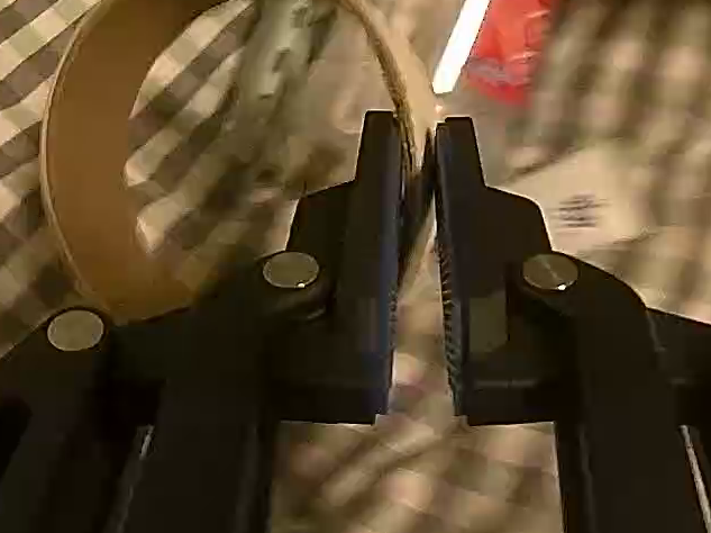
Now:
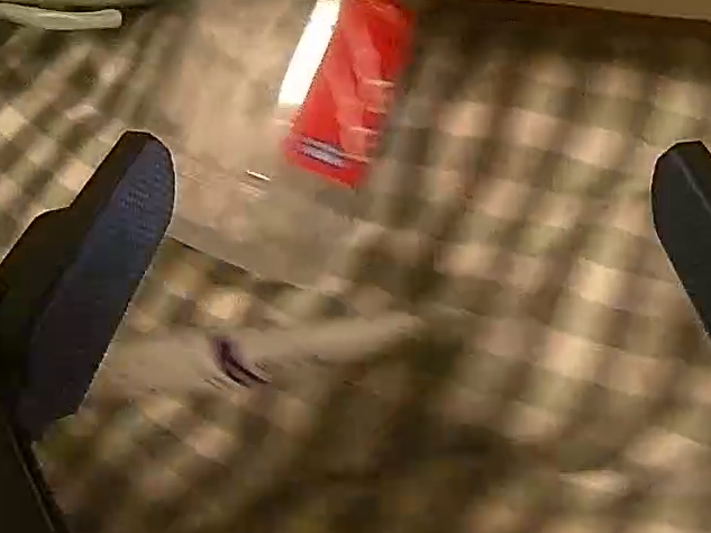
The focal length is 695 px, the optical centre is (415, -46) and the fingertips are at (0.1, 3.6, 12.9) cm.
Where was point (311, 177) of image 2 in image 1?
[482, 109]
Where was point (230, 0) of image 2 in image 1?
out of view
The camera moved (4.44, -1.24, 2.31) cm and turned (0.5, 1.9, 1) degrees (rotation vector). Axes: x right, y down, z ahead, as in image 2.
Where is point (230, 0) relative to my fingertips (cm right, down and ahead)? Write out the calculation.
Match in image 1: out of view, so can't triangulate
Depth by eye ≈ 19.2 cm
Right of the camera = (x - centre x) * depth / focal length = (230 - 415) * 19.2 / 695 = -5.1 cm
Down from the camera = (y - centre y) * depth / focal length = (0 - (-46)) * 19.2 / 695 = 1.3 cm
From the fingertips = (right, down, depth) - fingertips = (-5.1, 1.3, 19.2) - (0.1, 3.6, 12.9) = (-5.2, -2.3, 6.3) cm
Is that point where the fingertips would close? no
